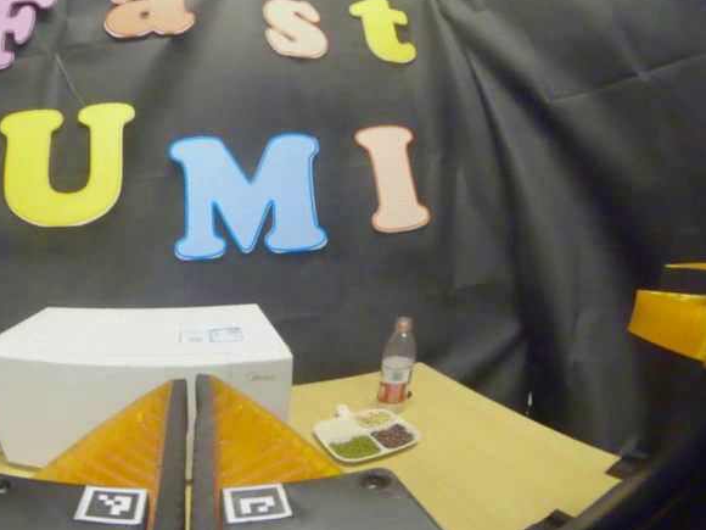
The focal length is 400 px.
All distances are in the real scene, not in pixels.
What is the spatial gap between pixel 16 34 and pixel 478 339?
5.682ft

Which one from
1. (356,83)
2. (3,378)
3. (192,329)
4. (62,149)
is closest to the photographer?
(3,378)

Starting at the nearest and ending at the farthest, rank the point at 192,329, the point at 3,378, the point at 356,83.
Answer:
the point at 3,378
the point at 192,329
the point at 356,83

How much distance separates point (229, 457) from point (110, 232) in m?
0.841

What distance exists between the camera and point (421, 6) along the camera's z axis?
3.644 ft

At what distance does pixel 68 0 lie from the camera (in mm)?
646

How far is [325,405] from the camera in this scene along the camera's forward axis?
817mm

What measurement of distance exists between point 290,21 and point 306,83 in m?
0.237

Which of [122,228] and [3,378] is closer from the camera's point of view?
[3,378]

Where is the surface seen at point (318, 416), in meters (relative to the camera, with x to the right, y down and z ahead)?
(-0.043, 0.355, 0.766)

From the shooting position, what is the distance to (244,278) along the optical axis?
903 mm

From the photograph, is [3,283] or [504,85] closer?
[3,283]

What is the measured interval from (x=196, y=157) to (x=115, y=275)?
0.377 metres

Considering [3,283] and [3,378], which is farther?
[3,283]

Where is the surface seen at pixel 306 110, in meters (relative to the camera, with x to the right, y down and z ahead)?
(-0.102, -0.455, 0.948)

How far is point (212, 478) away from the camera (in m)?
0.086

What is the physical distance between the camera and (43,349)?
38.7 cm

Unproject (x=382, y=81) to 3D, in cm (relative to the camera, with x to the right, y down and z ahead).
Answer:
(13.0, -59.0, 104.3)

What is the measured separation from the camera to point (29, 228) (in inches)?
25.48

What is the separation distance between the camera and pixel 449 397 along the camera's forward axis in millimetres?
821

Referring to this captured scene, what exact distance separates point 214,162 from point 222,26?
0.463 metres

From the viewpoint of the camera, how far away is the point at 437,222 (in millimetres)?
1117

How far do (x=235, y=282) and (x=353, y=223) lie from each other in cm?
34.4
